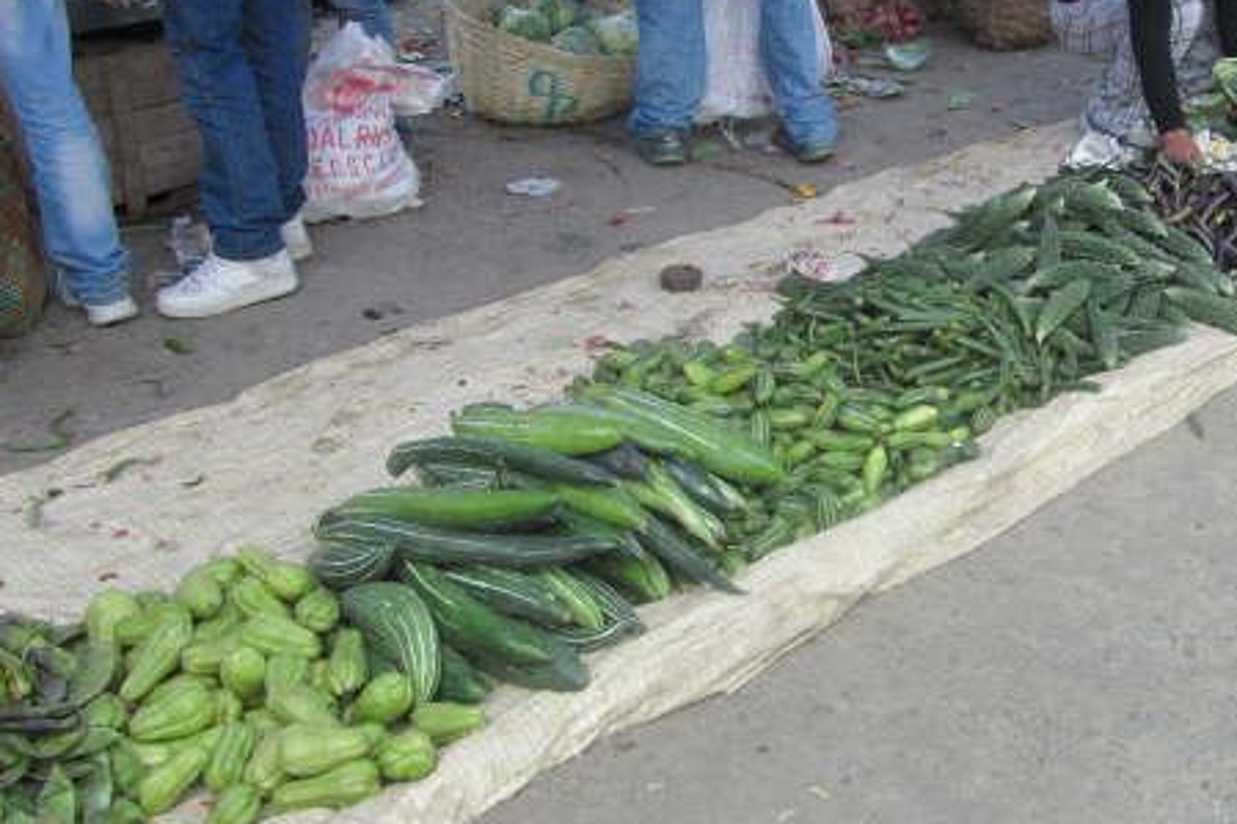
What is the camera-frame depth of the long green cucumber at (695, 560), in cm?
288.1
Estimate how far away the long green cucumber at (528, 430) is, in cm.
295.7
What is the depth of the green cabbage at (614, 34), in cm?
607.4
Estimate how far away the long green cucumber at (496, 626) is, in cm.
264.1
